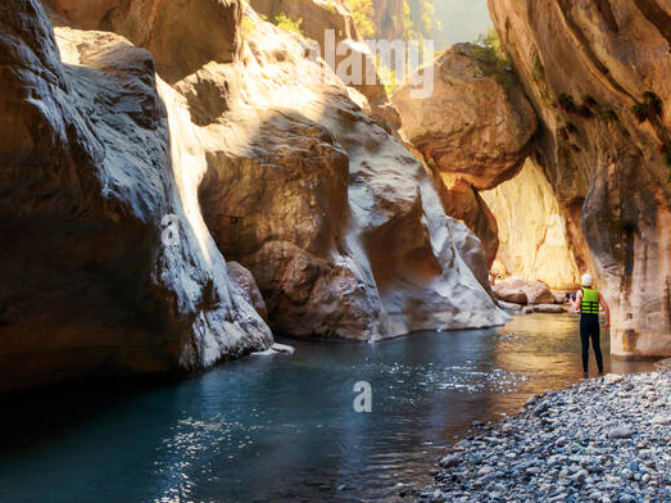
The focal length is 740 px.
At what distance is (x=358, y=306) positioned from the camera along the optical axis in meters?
22.8

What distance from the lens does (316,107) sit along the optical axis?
27.0 meters

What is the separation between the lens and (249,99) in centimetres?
2381

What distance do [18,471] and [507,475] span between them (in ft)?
16.5

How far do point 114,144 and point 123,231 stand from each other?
190 centimetres

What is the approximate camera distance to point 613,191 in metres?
18.9

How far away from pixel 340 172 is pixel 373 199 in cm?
233

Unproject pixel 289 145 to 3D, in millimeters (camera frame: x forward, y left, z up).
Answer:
(22956, 1419, 3434)

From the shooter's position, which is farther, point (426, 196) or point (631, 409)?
point (426, 196)

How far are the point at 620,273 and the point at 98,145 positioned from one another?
43.7ft

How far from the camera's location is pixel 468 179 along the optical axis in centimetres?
3694

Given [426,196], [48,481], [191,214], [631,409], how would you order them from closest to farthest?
[48,481] < [631,409] < [191,214] < [426,196]

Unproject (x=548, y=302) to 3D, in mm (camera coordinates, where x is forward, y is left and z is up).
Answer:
(38964, -11150, -2369)

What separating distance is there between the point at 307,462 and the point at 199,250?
326 inches

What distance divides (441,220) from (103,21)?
15.1 metres

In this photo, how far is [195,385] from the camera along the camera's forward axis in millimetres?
13837

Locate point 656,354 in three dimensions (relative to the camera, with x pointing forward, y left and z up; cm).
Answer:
(1729, -739, -224)

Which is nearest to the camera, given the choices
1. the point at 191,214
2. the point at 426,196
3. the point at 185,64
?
the point at 191,214

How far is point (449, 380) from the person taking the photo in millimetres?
15004

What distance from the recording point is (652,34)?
44.7 ft

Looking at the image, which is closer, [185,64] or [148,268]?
[148,268]

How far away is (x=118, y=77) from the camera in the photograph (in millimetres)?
14746

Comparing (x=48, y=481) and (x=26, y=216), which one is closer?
(x=48, y=481)
